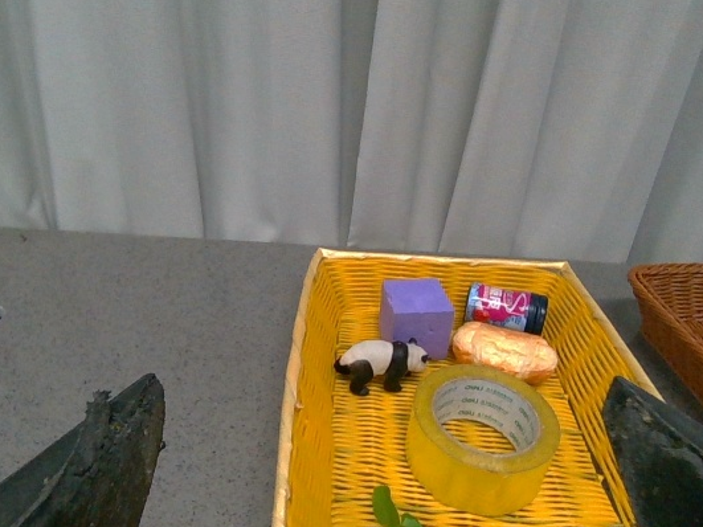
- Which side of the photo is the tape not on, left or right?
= left
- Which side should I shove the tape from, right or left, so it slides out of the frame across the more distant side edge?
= right
